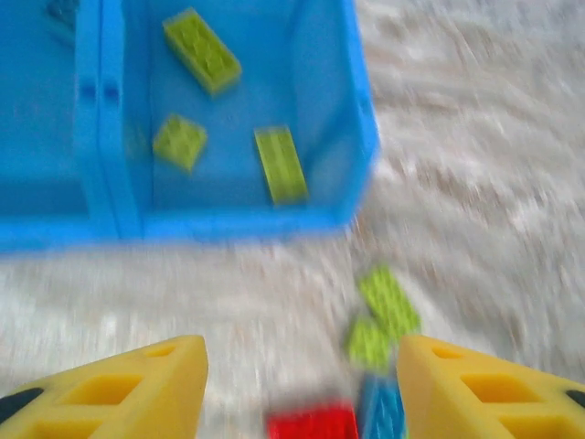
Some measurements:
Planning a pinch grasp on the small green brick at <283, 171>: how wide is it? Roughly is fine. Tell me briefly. That'd be about 0.03 metres.
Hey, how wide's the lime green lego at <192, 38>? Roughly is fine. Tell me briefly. Somewhere near 0.04 metres.
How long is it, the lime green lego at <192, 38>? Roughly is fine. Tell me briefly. It's 0.07 metres long.
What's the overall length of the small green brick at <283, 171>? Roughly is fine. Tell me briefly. Estimated 0.07 metres.
